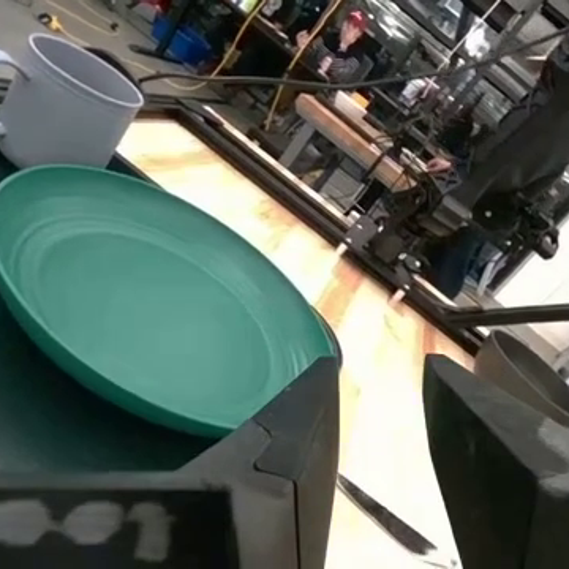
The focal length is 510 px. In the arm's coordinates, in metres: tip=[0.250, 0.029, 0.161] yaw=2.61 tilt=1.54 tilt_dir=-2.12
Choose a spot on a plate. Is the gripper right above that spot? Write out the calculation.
Plate: pixel (133, 318)
Spot straight below the gripper: below the picture
Error right in the picture ≈ -0.068 m
Error up in the picture ≈ 0.219 m
Picture right, in the arm's axes = (cos(yaw), sin(yaw)) = (cos(2.61), sin(2.61)) = (-0.862, 0.507)
Picture up, in the arm's axes = (-sin(yaw), cos(yaw)) = (-0.507, -0.862)
Move = error right · picture right + error up · picture up = -0.068 · (-0.862, 0.507) + 0.219 · (-0.507, -0.862) = (-0.052, -0.223) m
New position = tip + move = (0.250, 0.029) + (-0.052, -0.223) = (0.198, -0.194) m
Length of the move = √((-0.052)² + (-0.223)²) = 0.229 m
Lined up (within 0.02 m)? 0.229 ≥ 0.02, so no
